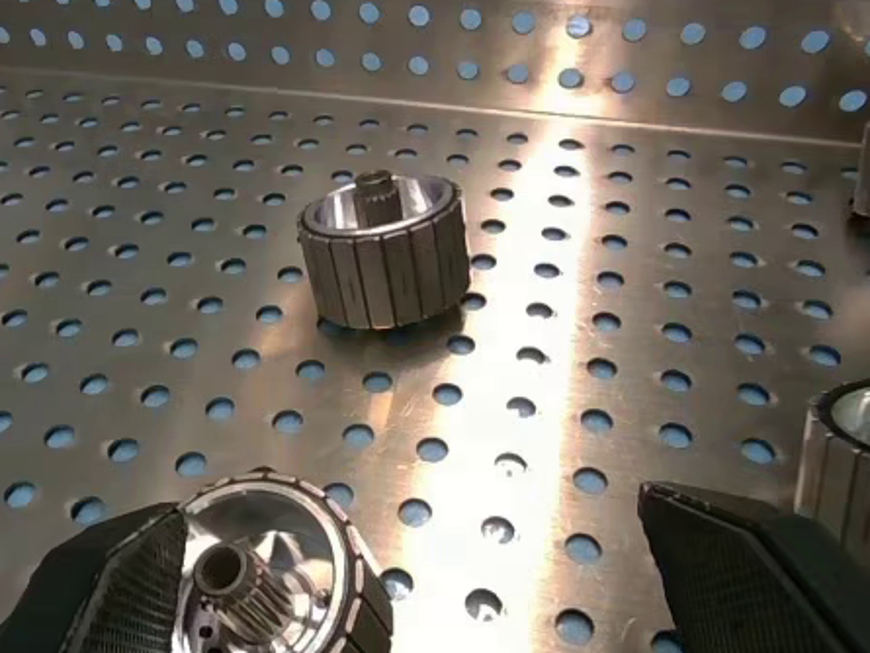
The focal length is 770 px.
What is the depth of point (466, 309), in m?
0.185
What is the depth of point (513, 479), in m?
0.151
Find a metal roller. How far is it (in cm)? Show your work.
Location: (386, 237)
Endpoints: (306, 259), (463, 238)
Size in the image = sqrt((463 - 306)^2 + (259 - 238)^2) = 158 px
Physical size: about 3.6 cm
Distance = focal length * physical size / size in the image = 770 * 3.6 / 158 = 17.5 cm
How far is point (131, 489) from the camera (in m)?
0.157
